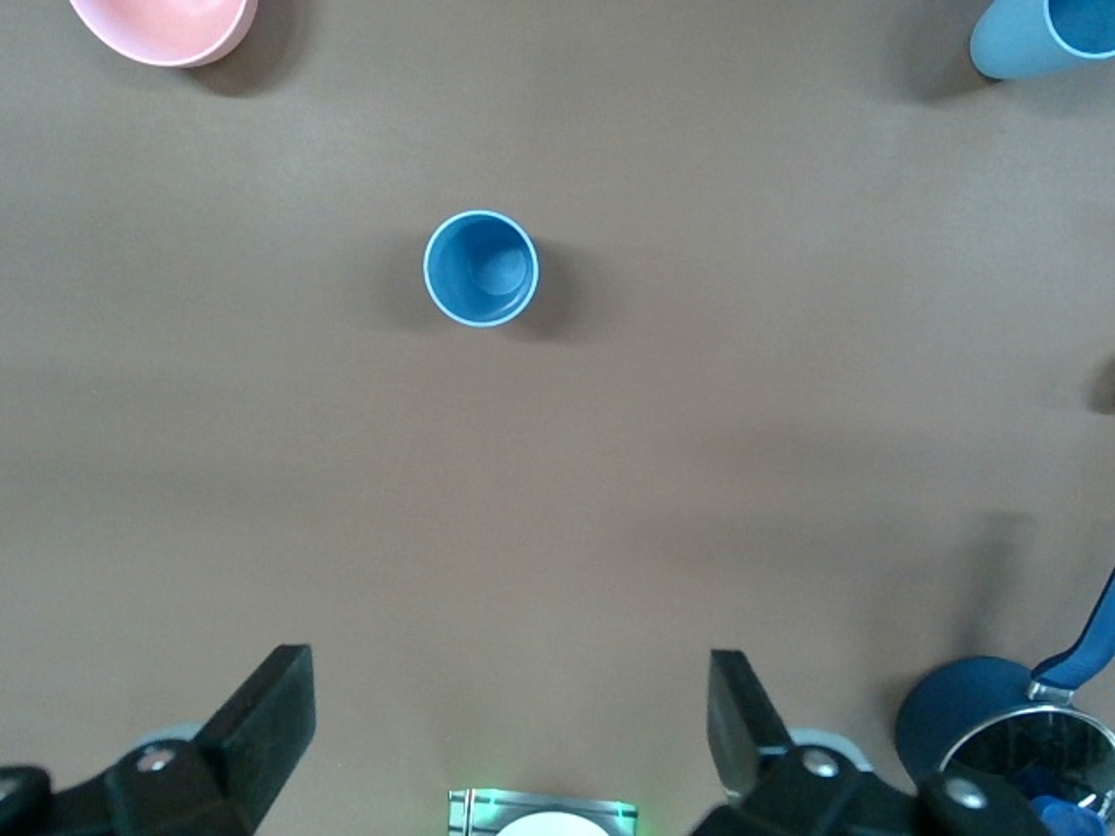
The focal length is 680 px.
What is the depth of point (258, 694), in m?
0.125
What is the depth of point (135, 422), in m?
0.603
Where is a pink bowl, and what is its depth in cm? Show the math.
Location: (166, 26)
Edge pixels: (94, 33), (246, 33)
Size in pixels = 246 - 94 = 152 px
Physical size ≈ 10.3 cm
Depth = focal length * physical size / size in pixels = 680 * 10.3 / 152 = 46.1 cm
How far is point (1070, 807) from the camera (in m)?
0.557
